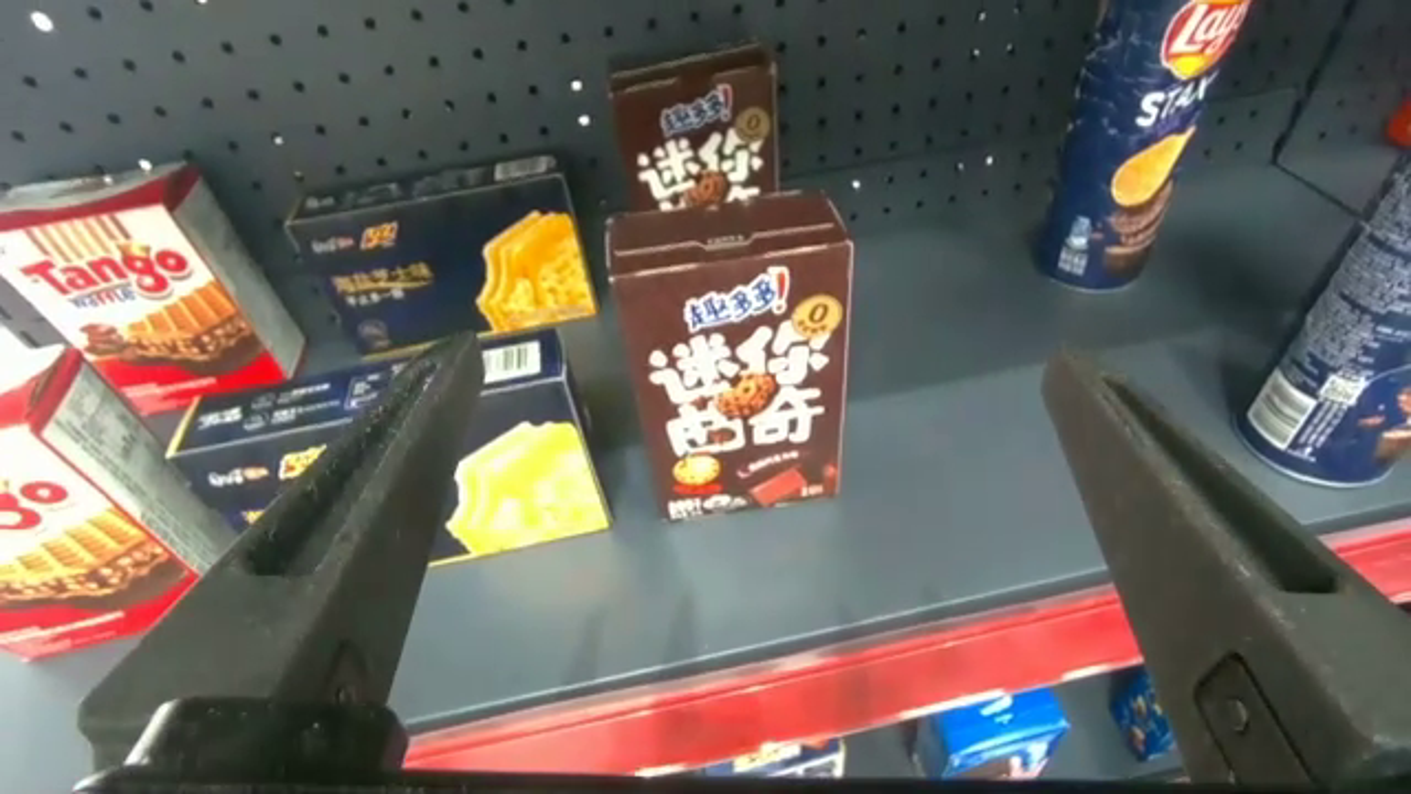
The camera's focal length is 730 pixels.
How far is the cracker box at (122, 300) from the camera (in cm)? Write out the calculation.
Actual span ≈ 11.5 cm
Endpoints: (64, 338), (231, 230)
Apparent span = √((231 − 64)² + (338 − 230)²) = 199 px
Depth = focal length × actual span ÷ apparent span = 730 × 11.5 ÷ 199 = 42.2 cm
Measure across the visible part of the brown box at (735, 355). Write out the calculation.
Actual span ≈ 9.0 cm
Endpoints: (629, 370), (845, 341)
Apparent span = √((845 − 629)² + (370 − 341)²) = 218 px
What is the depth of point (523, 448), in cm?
31.6
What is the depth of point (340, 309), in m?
0.457
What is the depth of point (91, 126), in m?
0.392
